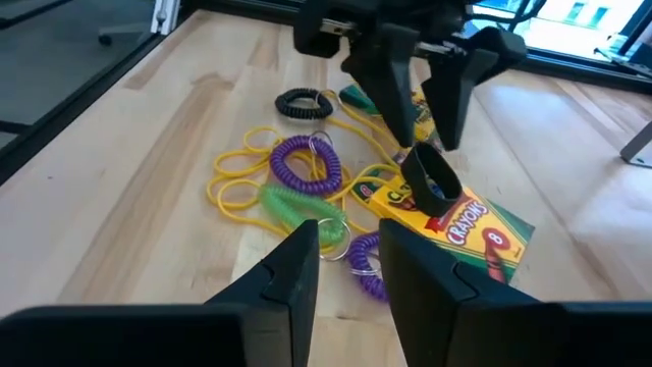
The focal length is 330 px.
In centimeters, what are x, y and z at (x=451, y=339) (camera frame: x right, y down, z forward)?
(2.3, 2.9, 6.1)

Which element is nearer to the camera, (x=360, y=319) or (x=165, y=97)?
(x=360, y=319)

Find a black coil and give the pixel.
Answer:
(304, 102)

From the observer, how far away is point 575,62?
52.2cm

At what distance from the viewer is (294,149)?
243mm

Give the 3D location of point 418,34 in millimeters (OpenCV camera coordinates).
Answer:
(61, -97, 215)

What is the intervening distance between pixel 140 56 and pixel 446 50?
283 millimetres

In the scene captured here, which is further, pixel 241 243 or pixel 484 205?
pixel 484 205

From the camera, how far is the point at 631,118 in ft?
1.441

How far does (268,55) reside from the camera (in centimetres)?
38.2

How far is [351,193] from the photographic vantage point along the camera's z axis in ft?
0.760

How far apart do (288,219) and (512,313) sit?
0.160 metres

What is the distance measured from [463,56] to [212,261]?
0.226 meters

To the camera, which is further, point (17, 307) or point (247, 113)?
point (247, 113)

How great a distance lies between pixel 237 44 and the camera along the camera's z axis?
391mm

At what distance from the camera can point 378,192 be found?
22.8cm

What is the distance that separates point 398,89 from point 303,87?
14.8 centimetres

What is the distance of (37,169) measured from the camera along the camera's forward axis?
0.198 metres
